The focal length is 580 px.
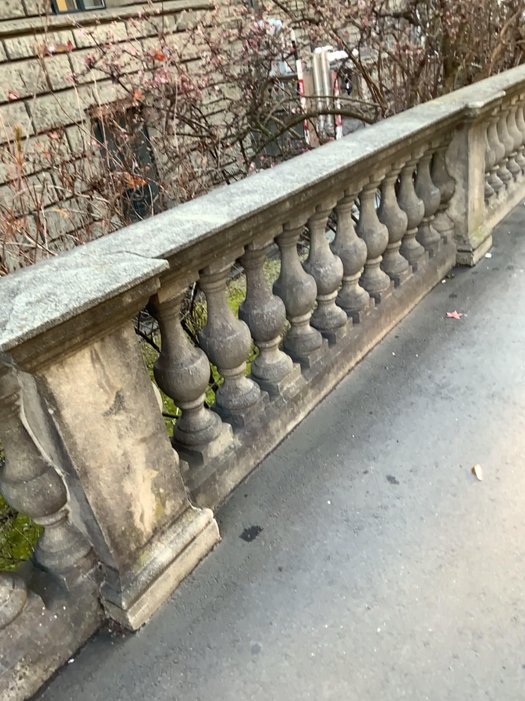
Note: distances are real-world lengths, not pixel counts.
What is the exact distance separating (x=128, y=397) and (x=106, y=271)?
0.37 metres

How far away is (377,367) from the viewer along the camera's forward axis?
2.98 m

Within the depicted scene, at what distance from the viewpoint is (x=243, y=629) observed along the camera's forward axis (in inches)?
67.4

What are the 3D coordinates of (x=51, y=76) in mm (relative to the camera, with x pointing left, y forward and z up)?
(980, 2705, 1245)

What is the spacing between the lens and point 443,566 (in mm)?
1826

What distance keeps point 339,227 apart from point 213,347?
1.03 meters

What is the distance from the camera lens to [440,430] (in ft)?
7.99

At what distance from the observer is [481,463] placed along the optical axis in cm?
221

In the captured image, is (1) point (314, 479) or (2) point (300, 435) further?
(2) point (300, 435)

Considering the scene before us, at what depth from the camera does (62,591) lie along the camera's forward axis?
5.61ft

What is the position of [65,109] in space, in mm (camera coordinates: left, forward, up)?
(842, 2486, 1003)

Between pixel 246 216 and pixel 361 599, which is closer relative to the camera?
pixel 361 599

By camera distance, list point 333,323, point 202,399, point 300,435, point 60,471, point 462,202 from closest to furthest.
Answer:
point 60,471
point 202,399
point 300,435
point 333,323
point 462,202

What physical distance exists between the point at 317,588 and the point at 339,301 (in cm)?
146

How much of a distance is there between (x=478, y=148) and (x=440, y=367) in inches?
82.9

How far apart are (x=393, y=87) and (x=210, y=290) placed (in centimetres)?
276

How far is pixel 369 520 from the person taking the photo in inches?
80.3

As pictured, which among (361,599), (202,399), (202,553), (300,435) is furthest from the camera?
(300,435)

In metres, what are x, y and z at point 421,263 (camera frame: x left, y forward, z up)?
(-1.00, 3.62, 0.50)

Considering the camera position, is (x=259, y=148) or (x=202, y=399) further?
(x=259, y=148)

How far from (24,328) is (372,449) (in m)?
1.55

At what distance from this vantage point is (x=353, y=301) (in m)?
2.99

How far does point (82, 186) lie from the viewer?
7.44 ft
